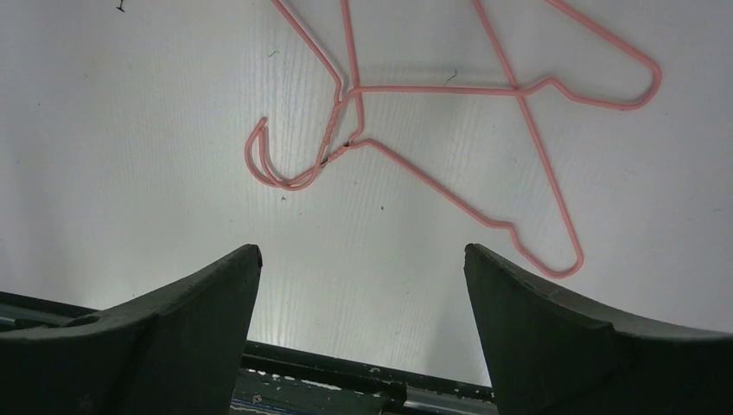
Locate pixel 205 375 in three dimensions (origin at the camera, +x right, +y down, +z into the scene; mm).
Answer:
(-42, 44, 98)

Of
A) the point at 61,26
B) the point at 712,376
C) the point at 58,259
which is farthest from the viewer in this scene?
the point at 58,259

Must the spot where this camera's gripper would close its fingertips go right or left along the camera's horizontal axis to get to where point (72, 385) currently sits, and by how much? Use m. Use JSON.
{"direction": "left", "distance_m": 0.043}

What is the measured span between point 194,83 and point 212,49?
0.03 meters

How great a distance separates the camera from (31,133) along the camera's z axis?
342 millimetres

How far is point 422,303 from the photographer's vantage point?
1.212 ft

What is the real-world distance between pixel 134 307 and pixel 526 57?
0.28 metres

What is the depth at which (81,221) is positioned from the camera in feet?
1.24

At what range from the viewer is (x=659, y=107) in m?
0.27

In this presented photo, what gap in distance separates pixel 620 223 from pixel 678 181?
5.1 cm

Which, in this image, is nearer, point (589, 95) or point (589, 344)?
point (589, 344)

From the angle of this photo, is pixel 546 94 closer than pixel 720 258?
Yes

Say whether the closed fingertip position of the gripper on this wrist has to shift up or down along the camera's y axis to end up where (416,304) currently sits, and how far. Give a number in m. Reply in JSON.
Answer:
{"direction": "down", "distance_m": 0.078}

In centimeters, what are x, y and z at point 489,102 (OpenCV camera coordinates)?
(9.5, -8.1, 28.3)

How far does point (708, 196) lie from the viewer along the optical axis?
0.29m

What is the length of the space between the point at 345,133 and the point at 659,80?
231 mm

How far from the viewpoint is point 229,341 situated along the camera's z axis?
0.12 m

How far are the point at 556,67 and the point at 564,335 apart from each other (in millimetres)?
251

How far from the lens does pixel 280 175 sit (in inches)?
12.97

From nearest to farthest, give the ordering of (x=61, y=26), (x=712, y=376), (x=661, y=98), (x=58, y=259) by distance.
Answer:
1. (x=712, y=376)
2. (x=661, y=98)
3. (x=61, y=26)
4. (x=58, y=259)

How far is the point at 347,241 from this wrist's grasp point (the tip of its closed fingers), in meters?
0.20

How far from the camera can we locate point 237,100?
1.005 ft

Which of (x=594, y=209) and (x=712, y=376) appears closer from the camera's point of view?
(x=712, y=376)

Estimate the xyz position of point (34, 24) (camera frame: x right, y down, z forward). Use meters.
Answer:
(-0.267, -0.149, 0.300)

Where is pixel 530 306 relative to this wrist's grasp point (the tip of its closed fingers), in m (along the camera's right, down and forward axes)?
(0.042, 0.007, -0.059)

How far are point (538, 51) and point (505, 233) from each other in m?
0.15

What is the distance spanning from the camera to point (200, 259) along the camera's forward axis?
38.0 centimetres
